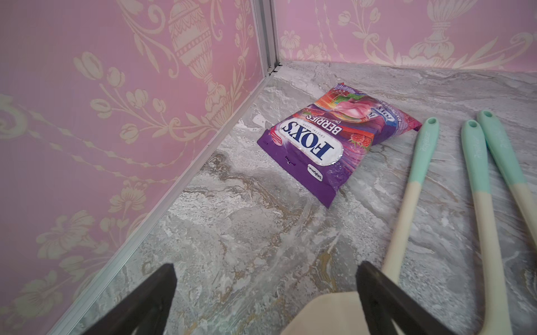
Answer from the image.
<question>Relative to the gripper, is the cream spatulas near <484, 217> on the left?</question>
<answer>no</answer>
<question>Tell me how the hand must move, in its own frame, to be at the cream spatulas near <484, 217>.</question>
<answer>198 mm to the right, then 29 mm down, then 69 mm forward</answer>
